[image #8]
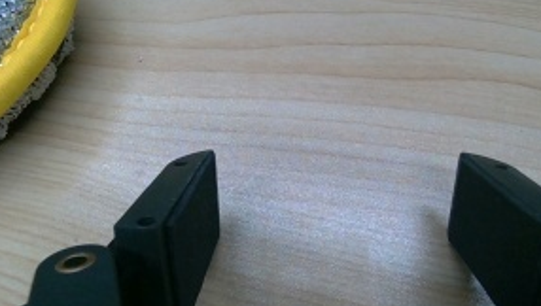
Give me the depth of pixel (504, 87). 128 mm
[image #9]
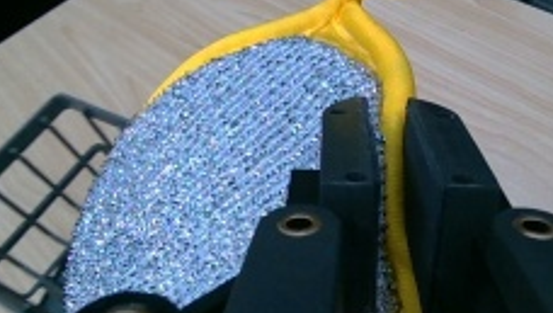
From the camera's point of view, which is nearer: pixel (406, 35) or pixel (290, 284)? pixel (290, 284)
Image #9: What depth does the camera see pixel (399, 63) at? 121 mm
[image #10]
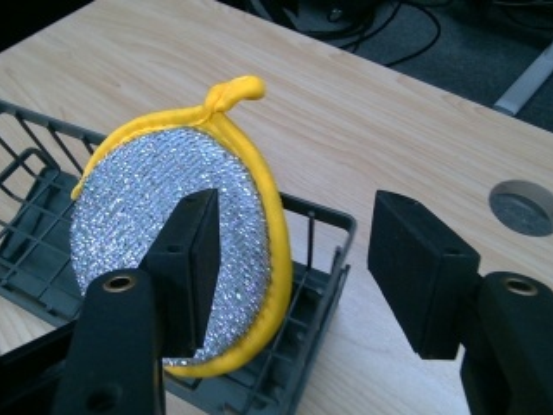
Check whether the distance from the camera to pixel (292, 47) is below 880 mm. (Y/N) Y
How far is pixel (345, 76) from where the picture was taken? 373 mm
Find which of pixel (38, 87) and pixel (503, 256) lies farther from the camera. pixel (38, 87)
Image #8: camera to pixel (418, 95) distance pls 129 mm
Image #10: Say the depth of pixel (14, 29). 631 mm
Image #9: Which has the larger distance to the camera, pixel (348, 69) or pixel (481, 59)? pixel (481, 59)
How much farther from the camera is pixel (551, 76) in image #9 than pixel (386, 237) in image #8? 222 mm
